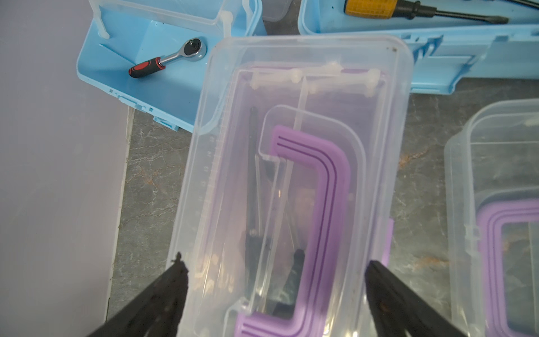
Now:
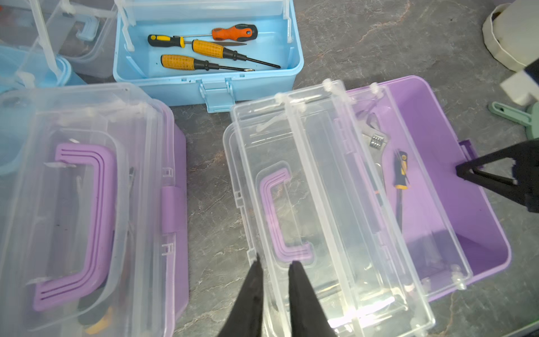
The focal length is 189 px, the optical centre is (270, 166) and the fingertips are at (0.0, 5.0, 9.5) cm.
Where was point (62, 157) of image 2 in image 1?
[279, 149]
